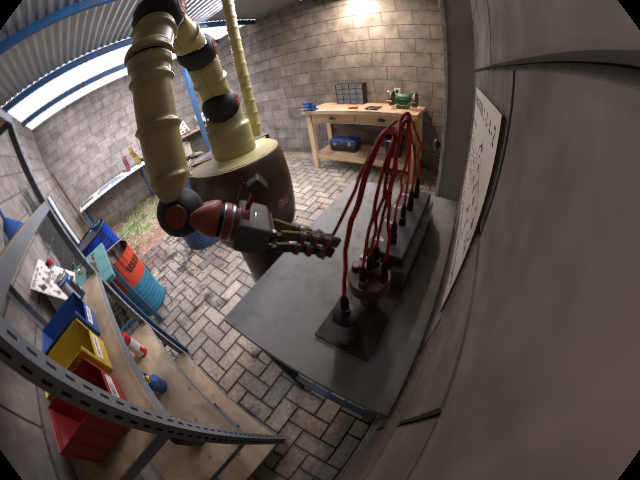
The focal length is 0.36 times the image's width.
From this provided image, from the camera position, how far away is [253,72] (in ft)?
10.645

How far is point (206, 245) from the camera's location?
224.3cm

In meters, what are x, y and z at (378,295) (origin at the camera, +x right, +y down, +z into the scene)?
(0.132, 0.126, 0.500)

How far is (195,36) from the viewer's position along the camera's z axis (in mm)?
319

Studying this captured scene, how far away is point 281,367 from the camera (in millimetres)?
851

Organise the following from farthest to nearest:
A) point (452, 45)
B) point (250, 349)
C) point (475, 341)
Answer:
point (250, 349)
point (452, 45)
point (475, 341)

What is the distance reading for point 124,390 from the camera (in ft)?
1.117

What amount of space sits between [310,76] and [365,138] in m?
1.289

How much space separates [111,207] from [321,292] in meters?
4.816

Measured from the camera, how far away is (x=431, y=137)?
2583 millimetres

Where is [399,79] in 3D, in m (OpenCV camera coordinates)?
(1.001, -2.020, 2.292)

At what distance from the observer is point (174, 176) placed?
0.278 m

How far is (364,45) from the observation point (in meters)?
2.177

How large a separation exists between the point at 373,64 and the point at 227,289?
3.097m

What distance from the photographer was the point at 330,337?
536mm

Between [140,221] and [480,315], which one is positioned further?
[140,221]

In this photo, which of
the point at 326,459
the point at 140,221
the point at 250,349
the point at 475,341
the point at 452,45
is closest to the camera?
the point at 475,341

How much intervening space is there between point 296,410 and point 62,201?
4.624m

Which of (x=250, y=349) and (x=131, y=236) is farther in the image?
(x=131, y=236)

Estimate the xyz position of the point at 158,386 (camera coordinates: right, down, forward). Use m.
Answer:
(-0.683, 0.619, 0.665)

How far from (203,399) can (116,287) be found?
749 millimetres

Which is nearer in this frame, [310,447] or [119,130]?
[310,447]

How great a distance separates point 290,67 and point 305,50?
1.334 ft
